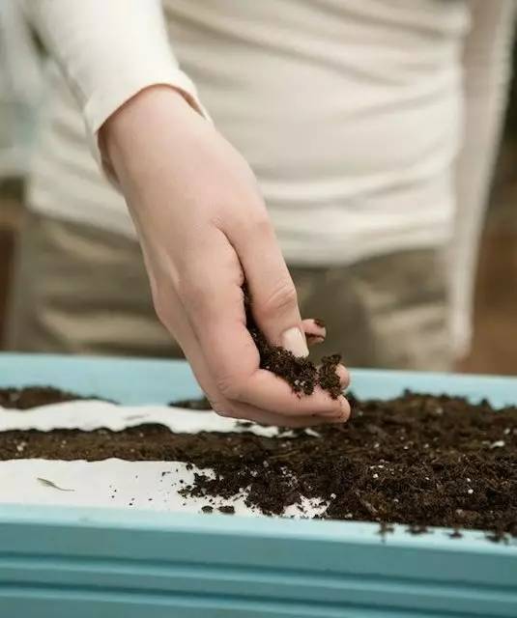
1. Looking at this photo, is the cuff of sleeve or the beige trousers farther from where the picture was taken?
beige trousers
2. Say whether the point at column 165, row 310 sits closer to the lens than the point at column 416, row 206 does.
Yes.
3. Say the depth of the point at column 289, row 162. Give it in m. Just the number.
1.057
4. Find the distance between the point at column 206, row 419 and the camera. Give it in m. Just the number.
0.860
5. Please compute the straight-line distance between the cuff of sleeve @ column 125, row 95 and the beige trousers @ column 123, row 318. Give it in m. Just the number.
0.411
